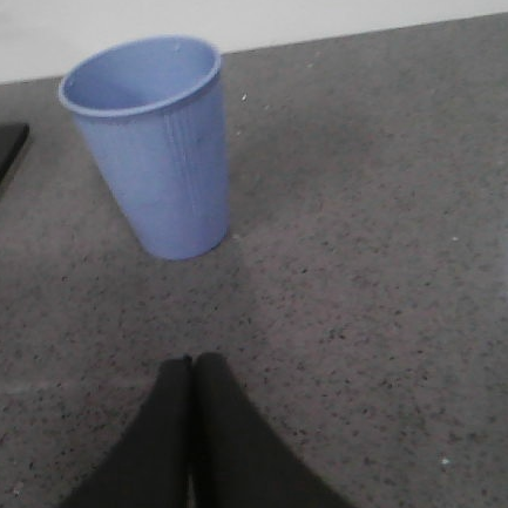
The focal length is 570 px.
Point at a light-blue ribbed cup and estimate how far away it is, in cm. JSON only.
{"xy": [155, 144], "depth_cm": 27.3}
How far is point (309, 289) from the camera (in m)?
0.300
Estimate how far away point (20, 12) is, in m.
0.528
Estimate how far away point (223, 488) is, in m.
0.067
